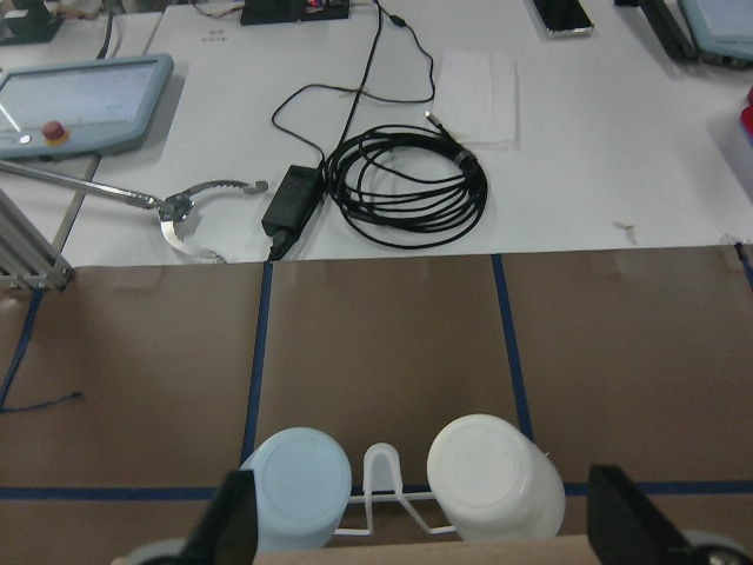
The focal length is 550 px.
* **the cup at pixel [498, 489] L/R of the fingertips:** right
* **the cup at pixel [498, 489] forward separation from the fingertips along the gripper's axis (cm):** 12.1
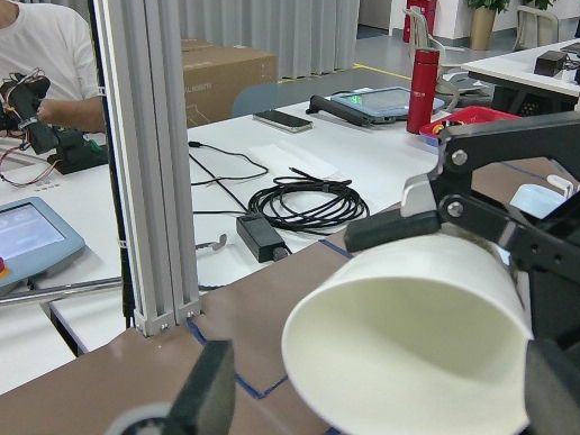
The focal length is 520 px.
* **the cup at pixel [407, 344] L/R of the fingertips:** right
* **the cup at pixel [407, 344] forward separation from the fingertips along the gripper's axis (cm):** 6.0
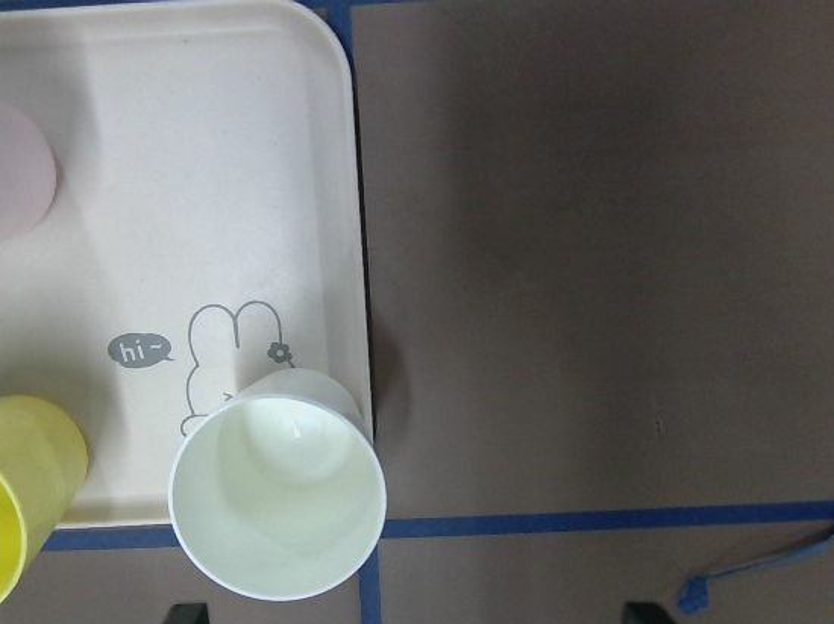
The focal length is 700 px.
* **the cup at pixel [278, 500] L/R of the fingertips:** left
* **the cup at pixel [278, 500] forward separation from the fingertips along the gripper's axis (cm):** 15.4
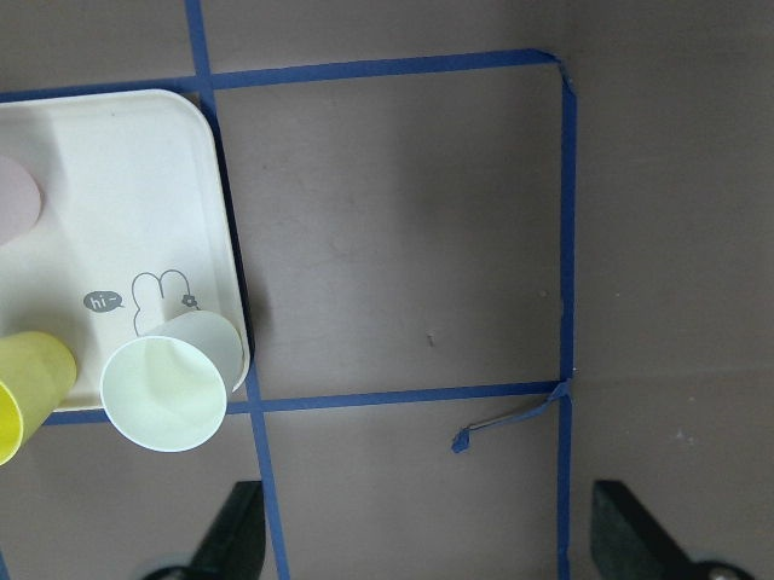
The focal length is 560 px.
* **the cup at pixel [167, 381] L/R of the fingertips:** left
* **the cup at pixel [167, 381] forward separation from the fingertips along the gripper's axis (cm):** 24.5
